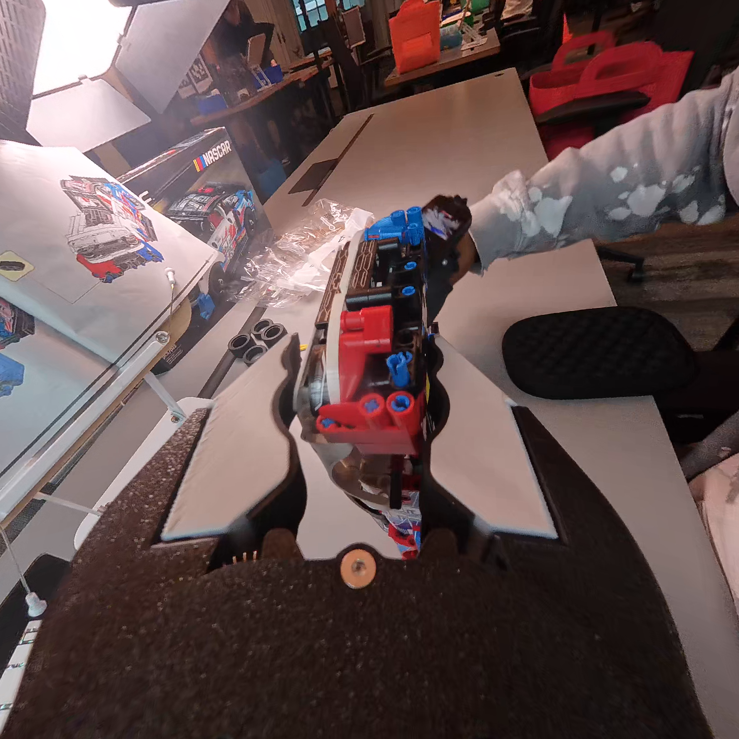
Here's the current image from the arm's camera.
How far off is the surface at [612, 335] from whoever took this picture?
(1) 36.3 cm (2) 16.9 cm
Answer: 1
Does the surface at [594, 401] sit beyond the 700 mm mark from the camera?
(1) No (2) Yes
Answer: 1
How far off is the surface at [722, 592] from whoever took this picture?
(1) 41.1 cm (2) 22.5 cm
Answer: 2
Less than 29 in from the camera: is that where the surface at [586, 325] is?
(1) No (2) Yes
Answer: 2
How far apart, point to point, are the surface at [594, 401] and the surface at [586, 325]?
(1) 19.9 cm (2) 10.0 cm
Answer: 2
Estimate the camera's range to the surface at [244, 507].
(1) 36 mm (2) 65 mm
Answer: 2
